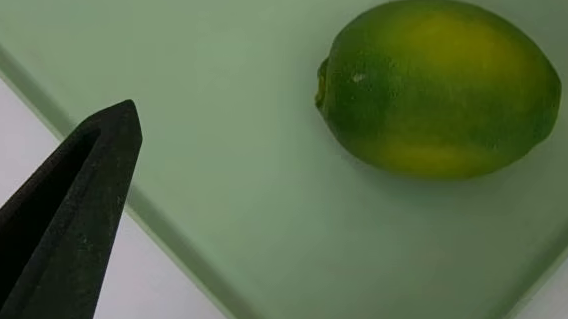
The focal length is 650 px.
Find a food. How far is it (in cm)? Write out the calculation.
Position in the image: (438, 83)
Edges: (422, 177), (454, 1)
Apparent size = √((454 - 422)² + (177 - 1)²) = 179 px
Physical size ≈ 6.2 cm
Depth = focal length × physical size / apparent size = 650 × 6.2 / 179 = 22.5 cm
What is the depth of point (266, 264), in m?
0.28
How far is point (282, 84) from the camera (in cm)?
28.8
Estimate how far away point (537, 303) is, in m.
0.25
